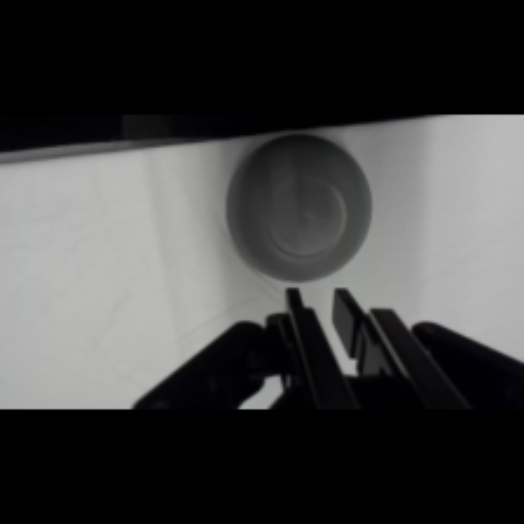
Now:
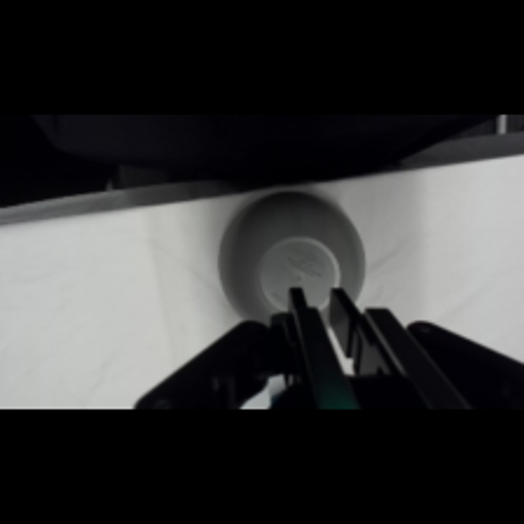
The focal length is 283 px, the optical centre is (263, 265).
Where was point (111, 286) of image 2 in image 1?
[119, 229]
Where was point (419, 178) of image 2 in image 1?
[428, 127]
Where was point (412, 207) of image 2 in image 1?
[420, 155]
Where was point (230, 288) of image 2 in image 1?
[238, 232]
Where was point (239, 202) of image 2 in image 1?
[248, 144]
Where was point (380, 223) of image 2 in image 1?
[386, 171]
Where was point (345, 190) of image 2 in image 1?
[354, 135]
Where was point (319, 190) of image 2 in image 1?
[329, 134]
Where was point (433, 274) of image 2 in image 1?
[435, 225]
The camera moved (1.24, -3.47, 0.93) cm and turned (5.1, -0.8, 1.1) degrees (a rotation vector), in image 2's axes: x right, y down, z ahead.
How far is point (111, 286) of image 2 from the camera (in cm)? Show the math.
In image 1: (119, 229)
Lens distortion: small
With the camera's turn undone = (119, 229) rotated by (-5.1, 0.8, -1.1) degrees = (124, 257)
Disparity in y = 257 - 286 = -29 px
Pixels from centre = 257 - 265 = -8 px
Depth = (focal length * move down - pixels from centre * move ahead) / disparity = (283 * (-3.47) - (-8) * 0.93) / (-29) = (-982.01 - (-7.44)) / (-29) = -974.57 / (-29) = 33.6 cm
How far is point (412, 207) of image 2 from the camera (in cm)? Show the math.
In image 1: (420, 155)
Lens distortion: small
With the camera's turn undone = (420, 155) rotated by (-5.1, 0.8, -1.1) degrees = (418, 179)
Disparity in y = 179 - 207 = -28 px
Pixels from centre = 179 - 265 = -86 px
Depth = (focal length * move down - pixels from centre * move ahead) / disparity = (283 * (-3.47) - (-86) * 0.93) / (-28) = (-982.01 - (-79.98)) / (-28) = -902.03 / (-28) = 32.2 cm
